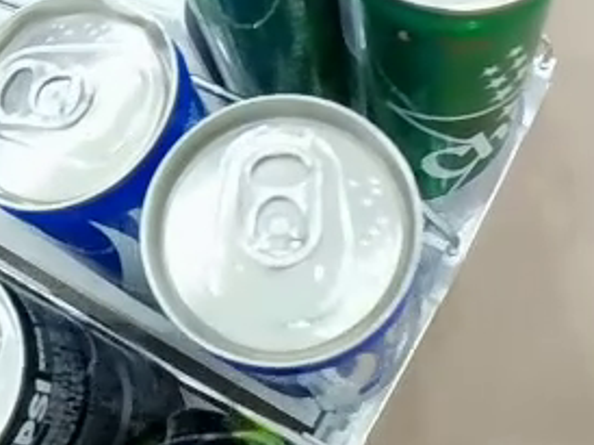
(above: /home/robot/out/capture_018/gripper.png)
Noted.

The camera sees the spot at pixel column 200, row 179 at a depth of 146 millimeters.
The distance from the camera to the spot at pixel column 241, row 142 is 148 millimeters.
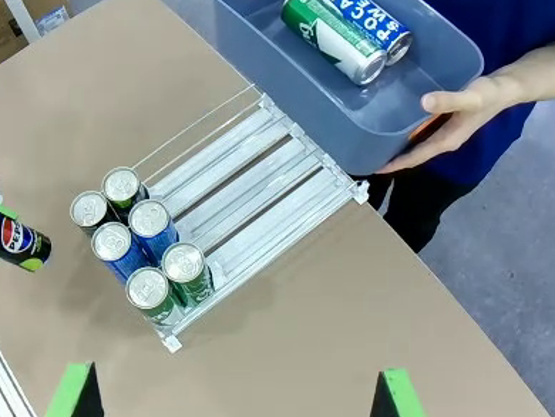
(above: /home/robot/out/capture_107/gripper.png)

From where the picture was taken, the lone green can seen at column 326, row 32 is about 586 millimeters away.
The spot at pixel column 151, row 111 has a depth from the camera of 862 millimeters.
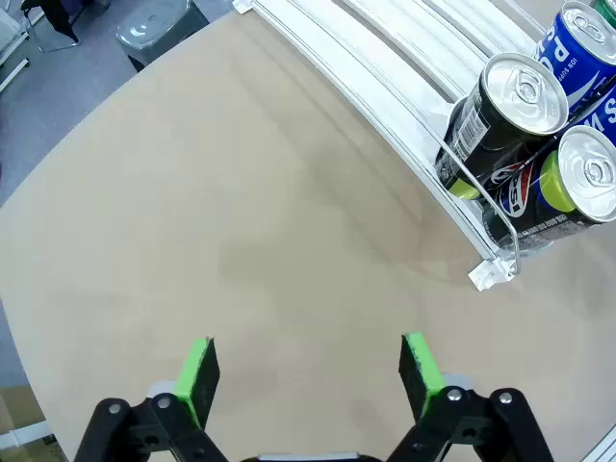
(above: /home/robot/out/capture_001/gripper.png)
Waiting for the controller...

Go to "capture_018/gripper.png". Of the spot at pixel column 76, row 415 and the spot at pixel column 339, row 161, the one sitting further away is the spot at pixel column 76, row 415.
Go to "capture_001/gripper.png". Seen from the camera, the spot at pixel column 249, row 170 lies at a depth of 286 millimeters.
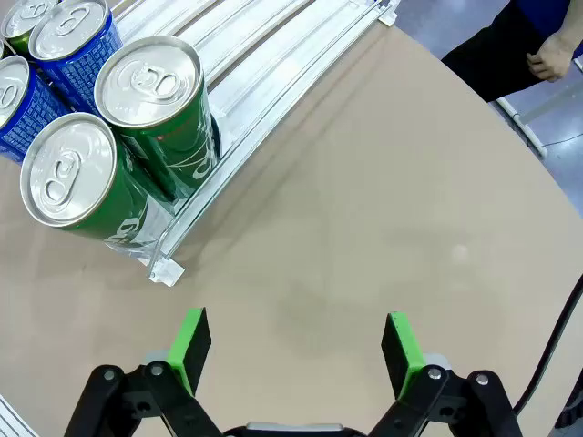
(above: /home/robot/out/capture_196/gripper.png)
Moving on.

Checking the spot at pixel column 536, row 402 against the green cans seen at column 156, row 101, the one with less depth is the green cans seen at column 156, row 101.
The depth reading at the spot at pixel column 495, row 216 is 306 millimeters.
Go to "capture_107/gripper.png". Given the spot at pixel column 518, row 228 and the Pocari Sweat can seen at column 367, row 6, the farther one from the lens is the spot at pixel column 518, row 228.
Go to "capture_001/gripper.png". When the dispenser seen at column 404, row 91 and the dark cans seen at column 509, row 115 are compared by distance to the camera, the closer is the dark cans.
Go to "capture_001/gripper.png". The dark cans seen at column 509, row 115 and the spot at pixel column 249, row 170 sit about 206 millimeters from each other.
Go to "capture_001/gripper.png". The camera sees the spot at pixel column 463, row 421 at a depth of 95 millimeters.
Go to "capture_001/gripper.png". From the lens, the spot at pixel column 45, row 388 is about 270 millimeters away.
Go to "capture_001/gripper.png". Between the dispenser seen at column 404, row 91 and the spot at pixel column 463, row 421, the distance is 263 millimeters.
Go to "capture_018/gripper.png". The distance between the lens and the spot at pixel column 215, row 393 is 270 millimeters.
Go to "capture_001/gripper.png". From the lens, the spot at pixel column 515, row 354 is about 234 millimeters away.
